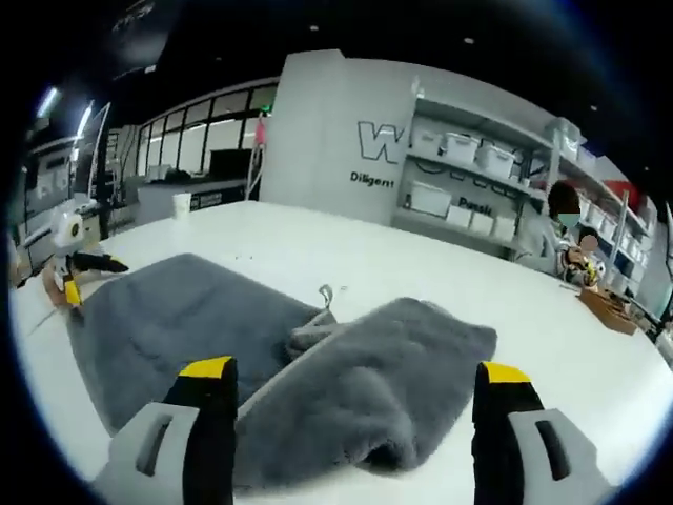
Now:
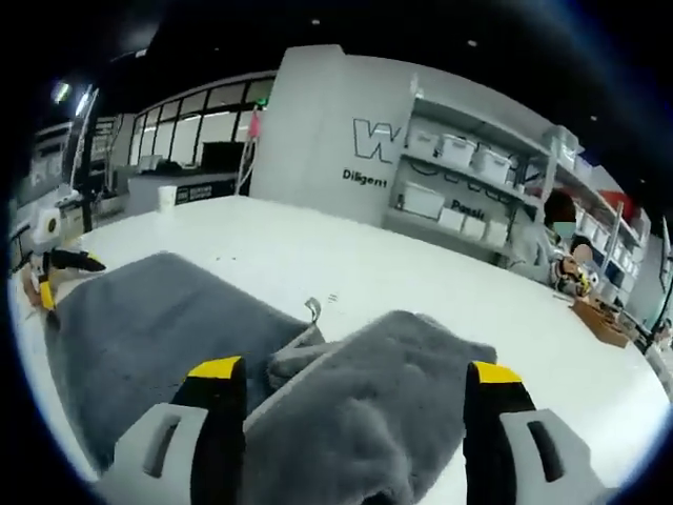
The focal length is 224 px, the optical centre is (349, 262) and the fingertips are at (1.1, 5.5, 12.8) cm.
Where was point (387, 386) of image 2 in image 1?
[391, 359]
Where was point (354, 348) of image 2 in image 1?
[363, 327]
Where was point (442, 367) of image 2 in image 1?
[444, 346]
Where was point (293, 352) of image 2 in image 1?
[309, 330]
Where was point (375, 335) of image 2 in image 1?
[382, 318]
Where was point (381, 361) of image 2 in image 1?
[386, 339]
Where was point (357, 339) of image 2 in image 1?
[364, 321]
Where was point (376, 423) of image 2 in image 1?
[381, 387]
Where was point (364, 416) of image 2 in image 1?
[369, 380]
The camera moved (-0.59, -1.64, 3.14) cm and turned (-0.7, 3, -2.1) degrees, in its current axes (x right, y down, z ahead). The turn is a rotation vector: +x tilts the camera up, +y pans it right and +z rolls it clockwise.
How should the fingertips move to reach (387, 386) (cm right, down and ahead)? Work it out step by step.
Match in image 1: (391, 359)
Lens distortion: too large to triangulate
Estimated depth: about 17.9 cm
Right of the camera: about 3.4 cm
Down from the camera: about 11.3 cm
From the fingertips = (right, down, depth) - fingertips = (3.4, 11.3, 17.9) - (1.1, 5.5, 12.8) = (2.3, 5.8, 5.1) cm
Between the fingers? no
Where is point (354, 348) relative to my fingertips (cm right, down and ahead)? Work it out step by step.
Match in image 1: (363, 327)
Lens distortion: too large to triangulate
Estimated depth: about 22.0 cm
Right of the camera: about 0.5 cm
Down from the camera: about 8.9 cm
From the fingertips = (right, down, depth) - fingertips = (0.5, 8.9, 22.0) - (1.1, 5.5, 12.8) = (-0.6, 3.4, 9.2) cm
Between the fingers? no
